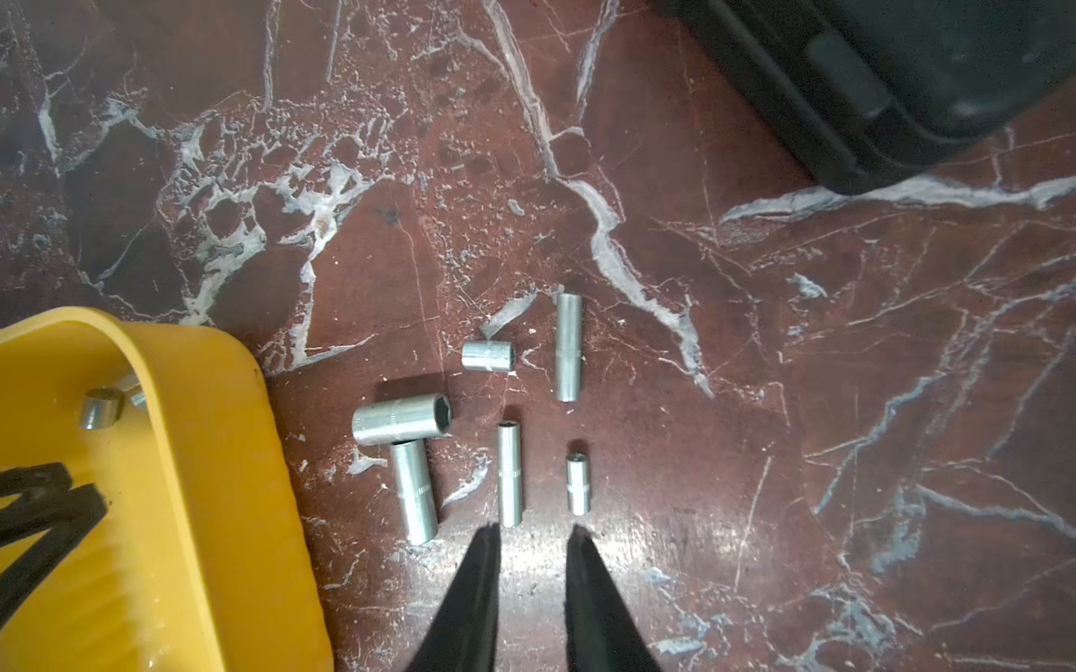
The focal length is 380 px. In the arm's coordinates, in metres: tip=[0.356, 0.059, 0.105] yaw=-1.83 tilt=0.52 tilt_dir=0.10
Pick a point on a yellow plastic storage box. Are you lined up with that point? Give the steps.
Yellow plastic storage box: at (158, 610)
Spot straight below the gripper: (568, 442)
Error right in the image ~ -0.260 m
Error up in the image ~ -0.115 m
Image right, in the arm's axes = (cos(yaw), sin(yaw)) = (cos(-1.83), sin(-1.83)) = (-0.256, -0.967)
Image up, in the arm's axes = (-sin(yaw), cos(yaw)) = (0.967, -0.256)
Move = error right * image right + error up * image up = -0.260 * (-0.256, -0.967) + (-0.115) * (0.967, -0.256) = (-0.045, 0.281) m
Goal = tip + move = (0.356, 0.059) + (-0.045, 0.281) = (0.311, 0.340) m
Length of the move = sqrt((-0.045)**2 + 0.281**2) = 0.285 m
Lined up (within 0.02 m)? 0.285 >= 0.02, so no
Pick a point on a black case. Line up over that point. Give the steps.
Black case: at (880, 85)
Spot straight below the gripper: (568, 442)
Error right in the image ~ 0.095 m
Error up in the image ~ 0.117 m
Image right, in the arm's axes = (cos(yaw), sin(yaw)) = (cos(-1.83), sin(-1.83)) = (-0.256, -0.967)
Image up, in the arm's axes = (-sin(yaw), cos(yaw)) = (0.967, -0.256)
Move = error right * image right + error up * image up = 0.095 * (-0.256, -0.967) + 0.117 * (0.967, -0.256) = (0.089, -0.122) m
Goal = tip + move = (0.356, 0.059) + (0.089, -0.122) = (0.445, -0.063) m
Length of the move = sqrt(0.089**2 + (-0.122)**2) = 0.151 m
Lined up before moving (within 0.02 m)? 0.151 >= 0.02, so no
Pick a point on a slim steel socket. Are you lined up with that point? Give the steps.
Slim steel socket: at (409, 418)
Spot straight below the gripper: (568, 442)
Error right in the image ~ -0.076 m
Error up in the image ~ 0.012 m
Image right, in the arm's axes = (cos(yaw), sin(yaw)) = (cos(-1.83), sin(-1.83)) = (-0.256, -0.967)
Image up, in the arm's axes = (-sin(yaw), cos(yaw)) = (0.967, -0.256)
Move = error right * image right + error up * image up = -0.076 * (-0.256, -0.967) + 0.012 * (0.967, -0.256) = (0.031, 0.070) m
Goal = tip + move = (0.356, 0.059) + (0.031, 0.070) = (0.387, 0.129) m
Length of the move = sqrt(0.031**2 + 0.070**2) = 0.077 m
Lined up (within 0.02 m)? 0.077 >= 0.02, so no
